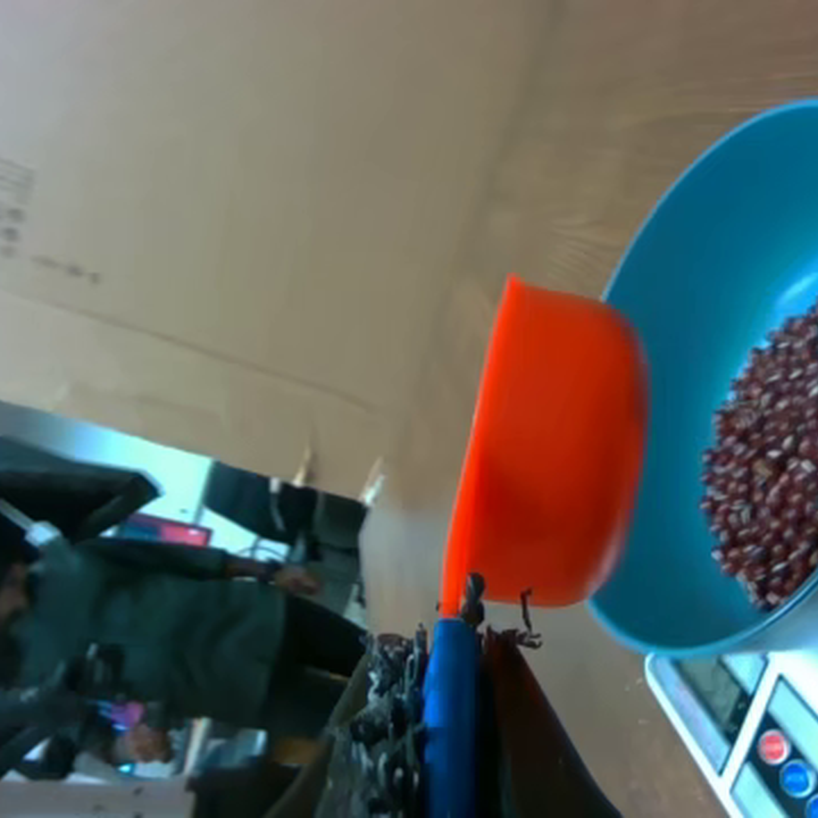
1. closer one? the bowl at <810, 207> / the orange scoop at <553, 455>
The orange scoop, it seems.
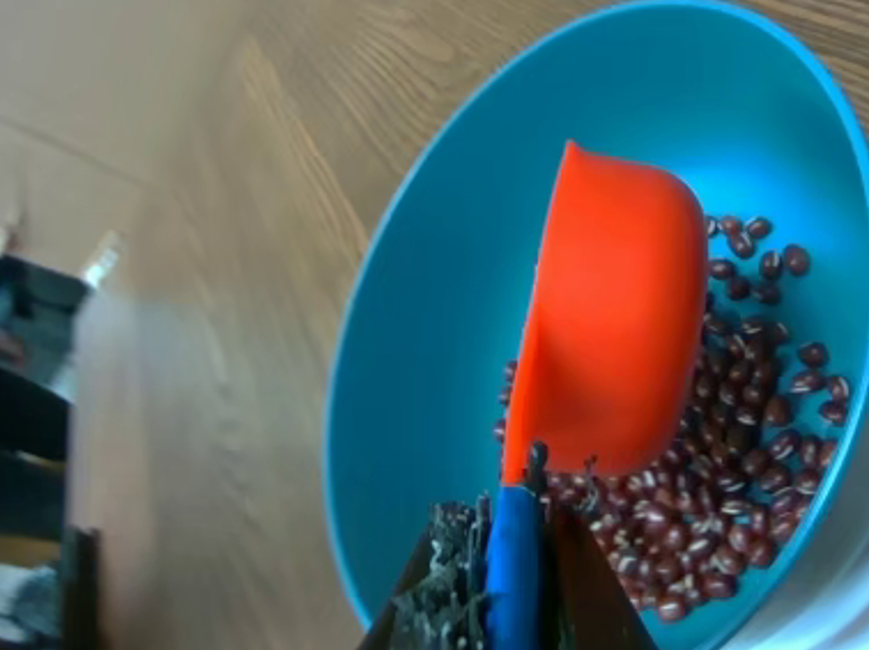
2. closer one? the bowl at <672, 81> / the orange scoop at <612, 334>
The orange scoop, it seems.
